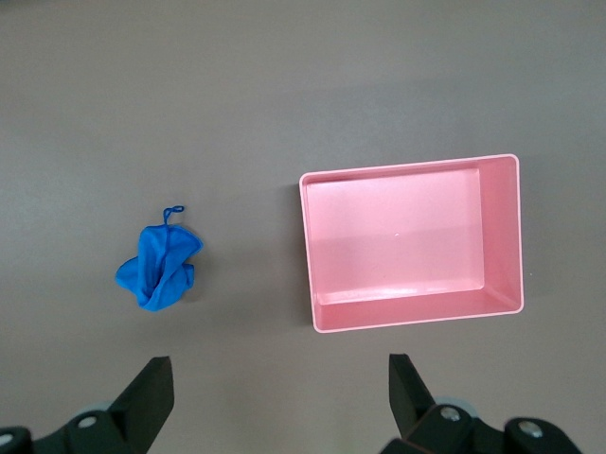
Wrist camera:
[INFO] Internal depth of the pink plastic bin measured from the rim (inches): 3 inches
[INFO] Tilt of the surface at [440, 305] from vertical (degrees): 6 deg
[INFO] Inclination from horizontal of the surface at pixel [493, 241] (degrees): 83 deg
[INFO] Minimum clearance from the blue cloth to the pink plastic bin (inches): 7 inches
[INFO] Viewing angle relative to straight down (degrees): 6 deg
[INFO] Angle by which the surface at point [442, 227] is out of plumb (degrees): 89 deg
